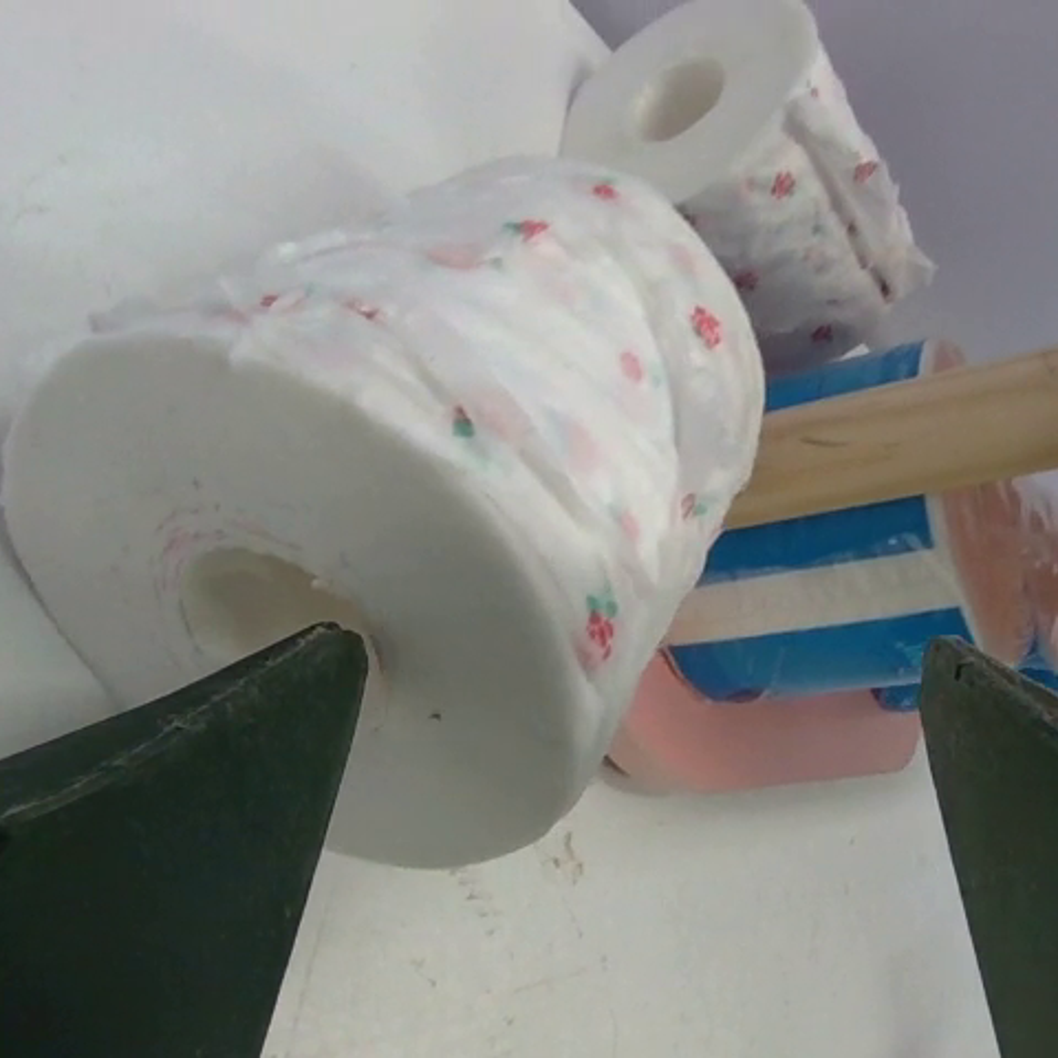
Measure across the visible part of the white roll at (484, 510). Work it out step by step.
Physical span ≈ 14.4 cm
Edges: (101, 679), (761, 388)
Apparent span = sqrt((761 - 101)^2 + (679 - 388)^2) = 721 px
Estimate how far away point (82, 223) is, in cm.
19.7
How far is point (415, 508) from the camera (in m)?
0.133
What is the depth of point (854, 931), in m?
0.501
